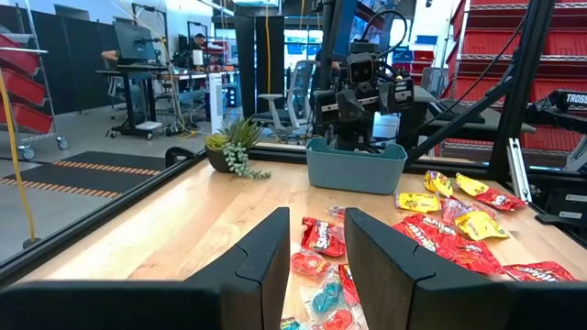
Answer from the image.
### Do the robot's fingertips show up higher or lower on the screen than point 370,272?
higher

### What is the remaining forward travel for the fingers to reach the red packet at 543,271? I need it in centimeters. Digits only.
20.3

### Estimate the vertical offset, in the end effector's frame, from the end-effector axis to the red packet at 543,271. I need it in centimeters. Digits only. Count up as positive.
-19.0

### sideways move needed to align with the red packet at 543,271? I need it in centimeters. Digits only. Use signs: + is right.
29.6

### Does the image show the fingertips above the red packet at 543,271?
yes

